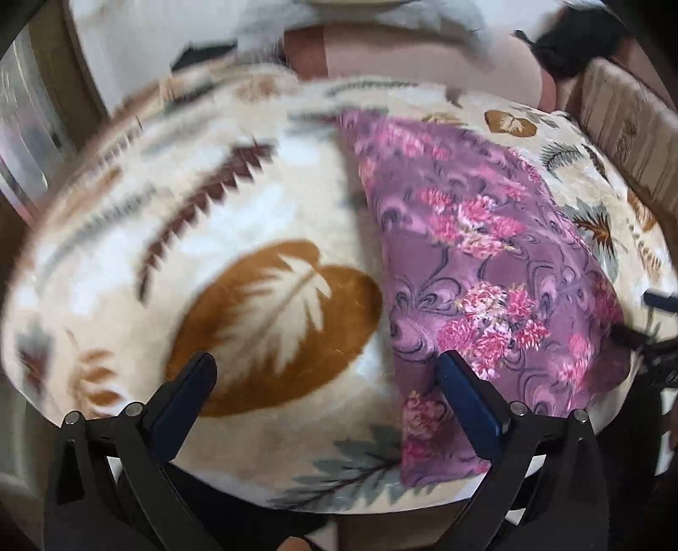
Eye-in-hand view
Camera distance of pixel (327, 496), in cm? 10.8 cm
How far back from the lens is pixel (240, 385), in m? 0.143 m
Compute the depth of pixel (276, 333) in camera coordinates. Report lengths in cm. 15.8 cm
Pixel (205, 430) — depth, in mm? 131 mm
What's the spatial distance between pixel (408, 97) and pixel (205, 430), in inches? 21.4 in
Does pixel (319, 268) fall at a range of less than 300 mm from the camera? yes
